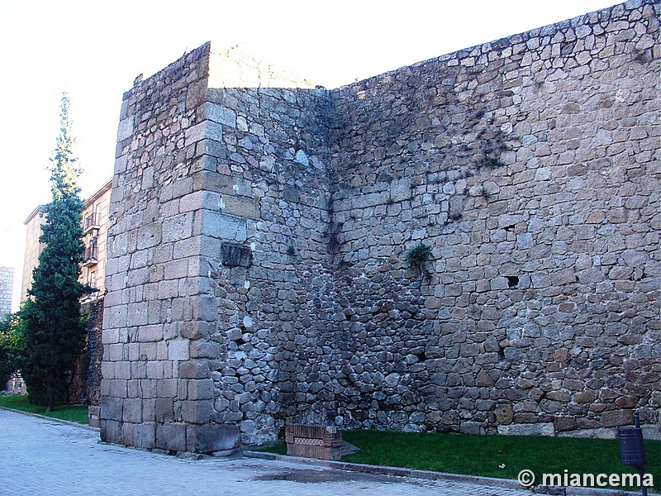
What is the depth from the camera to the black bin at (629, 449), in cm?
535.5
